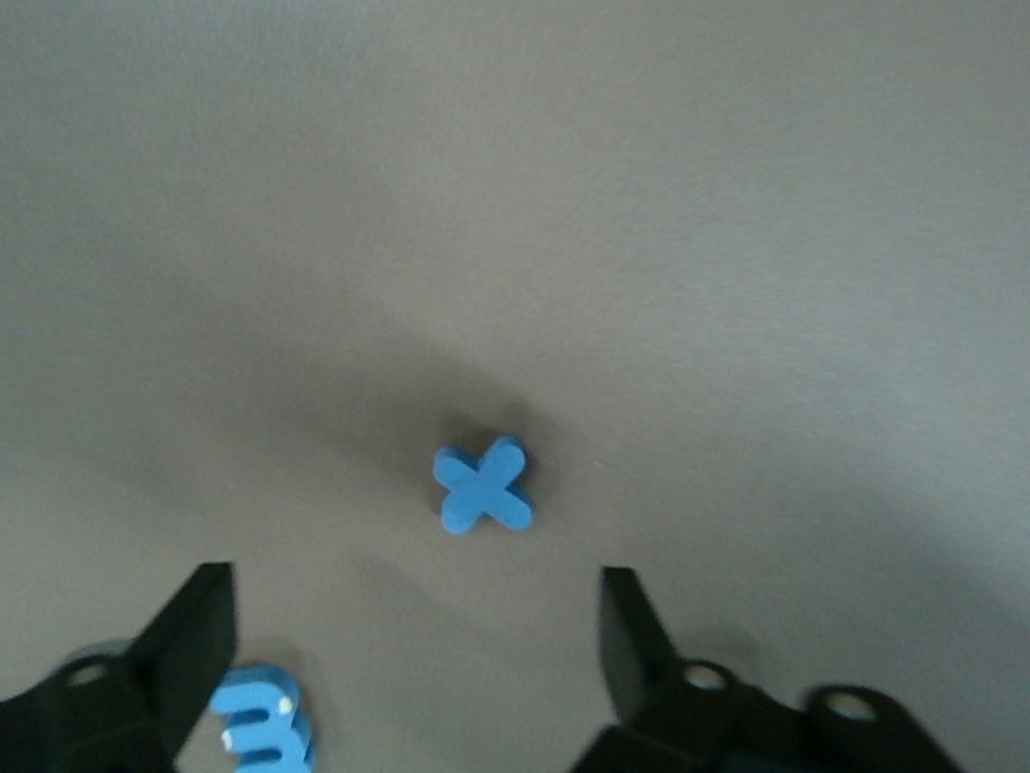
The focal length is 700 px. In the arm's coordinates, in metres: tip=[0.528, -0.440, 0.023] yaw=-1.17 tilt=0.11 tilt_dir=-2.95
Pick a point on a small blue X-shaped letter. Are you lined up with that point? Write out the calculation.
Small blue X-shaped letter: pixel (484, 486)
Where the gripper would land: (425, 552)
Gap right in the picture ≈ 0.016 m
Gap up in the picture ≈ 0.023 m
Picture right, in the arm's axes = (cos(yaw), sin(yaw)) = (cos(-1.17), sin(-1.17)) = (0.390, -0.921)
Picture up, in the arm's axes = (-sin(yaw), cos(yaw)) = (0.921, 0.390)
Move = gap right × picture right + gap up × picture up = 0.016 × (0.390, -0.921) + 0.023 × (0.921, 0.390) = (0.027, -0.006) m
Target = tip + move = (0.528, -0.440) + (0.027, -0.006) = (0.555, -0.446) m
Length of the move = √(0.027² + (-0.006)²) = 0.028 m
Lined up (within 0.02 m)? 0.028 ≥ 0.02, so no
